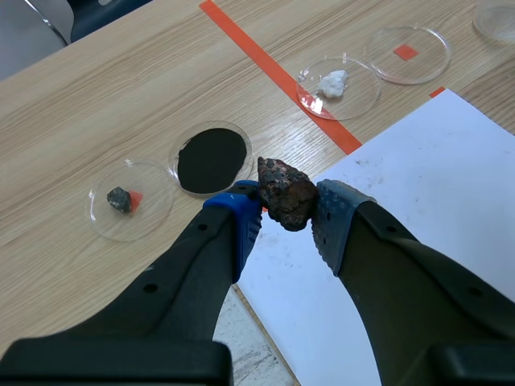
| the small dark stone at (117,199) / the rough brown mineral at (286,194) distance (centimetres) | 22.2 |
| the rough brown mineral vs the small dark stone closest | rough brown mineral |
| the small dark stone est. width (centimetres) | 2.2 |
